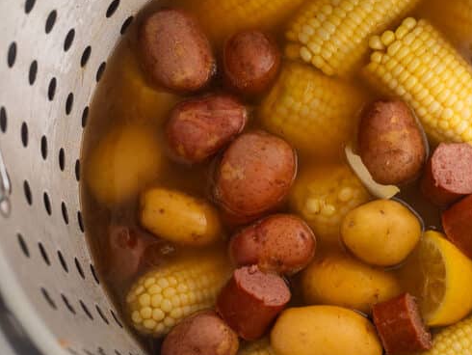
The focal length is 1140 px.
How much distance separates the camera from the yellow potato near x=327, y=342?
55.4 cm
Tell me the distance from the viewpoint to the corn on the cob near x=363, y=2.
61.1 cm
For the log: distance between the yellow potato near x=327, y=342 and the lemon slice near x=441, y=280?
6.7 cm
Give me the range from the camera to the surface at x=156, y=299.
57.6 cm
